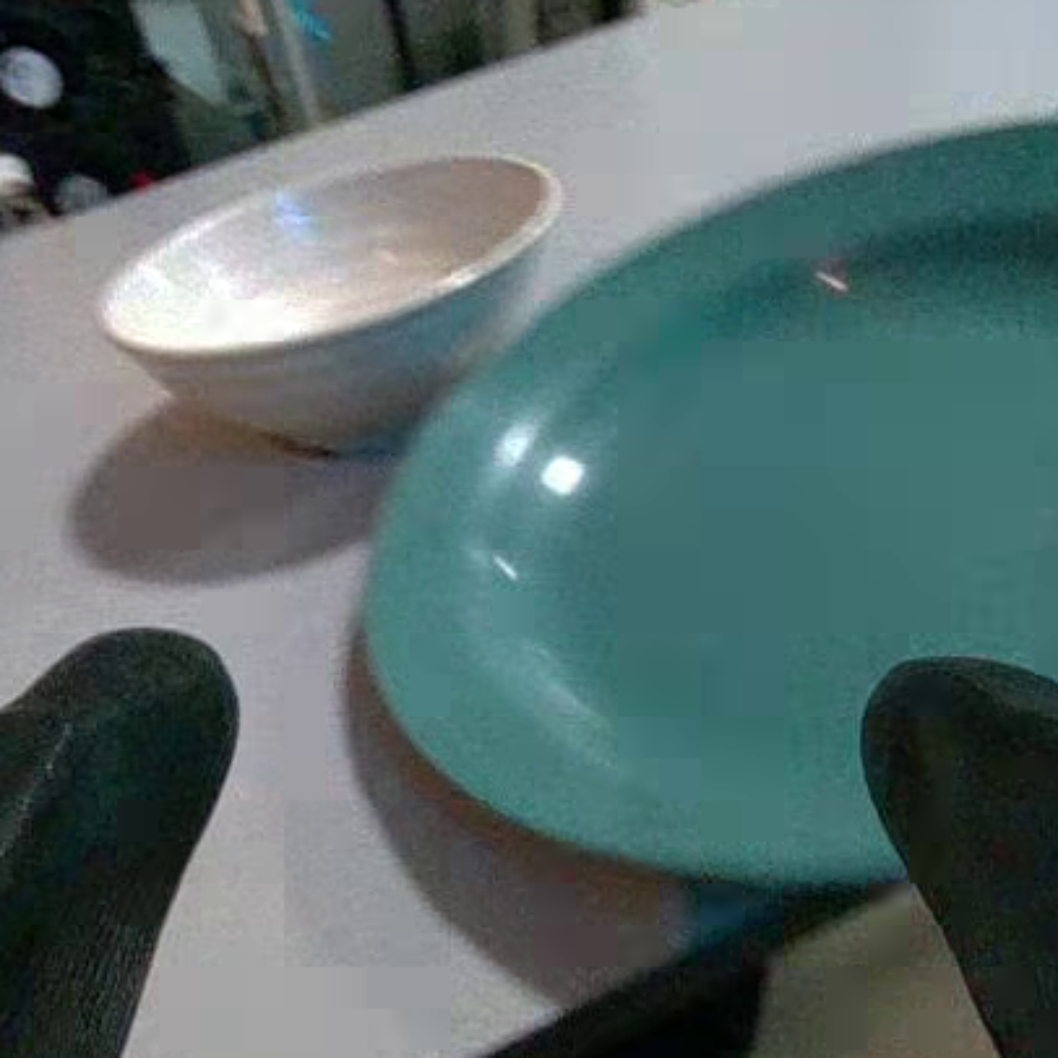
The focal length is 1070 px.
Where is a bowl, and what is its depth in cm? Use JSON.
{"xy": [308, 303], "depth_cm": 40.0}
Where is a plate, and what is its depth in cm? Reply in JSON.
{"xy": [634, 527], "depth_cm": 25.8}
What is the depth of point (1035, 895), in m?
0.078
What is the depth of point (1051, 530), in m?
0.213
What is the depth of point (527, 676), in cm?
22.4
